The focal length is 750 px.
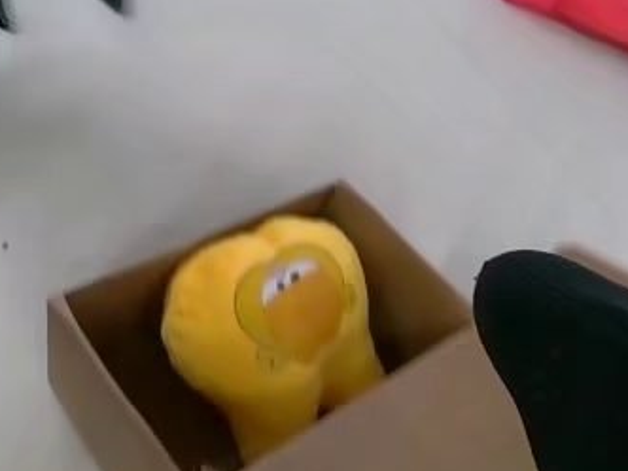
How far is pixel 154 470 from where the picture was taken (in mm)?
234

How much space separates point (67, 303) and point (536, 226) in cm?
30.0

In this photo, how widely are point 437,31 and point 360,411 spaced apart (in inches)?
16.86

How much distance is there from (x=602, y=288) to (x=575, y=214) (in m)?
0.416

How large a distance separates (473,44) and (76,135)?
337 mm

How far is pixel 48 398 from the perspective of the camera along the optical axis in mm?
288

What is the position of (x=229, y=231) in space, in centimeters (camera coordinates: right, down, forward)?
(-3.5, -0.2, 29.9)

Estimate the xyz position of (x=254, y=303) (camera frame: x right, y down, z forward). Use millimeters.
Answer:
(-22, 24, 266)

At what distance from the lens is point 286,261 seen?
28.2 centimetres

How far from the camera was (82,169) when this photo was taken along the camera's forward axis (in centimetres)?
38.9

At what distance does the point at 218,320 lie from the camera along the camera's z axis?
0.263 metres

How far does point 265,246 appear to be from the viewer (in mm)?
289

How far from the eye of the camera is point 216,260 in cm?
27.9

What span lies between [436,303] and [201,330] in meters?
0.101

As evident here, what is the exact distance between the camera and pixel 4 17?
1.250 ft

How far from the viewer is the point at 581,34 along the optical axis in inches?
26.36

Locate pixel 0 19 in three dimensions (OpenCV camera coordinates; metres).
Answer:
(-0.166, -0.115, 0.380)

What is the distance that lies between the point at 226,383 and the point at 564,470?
0.187 meters
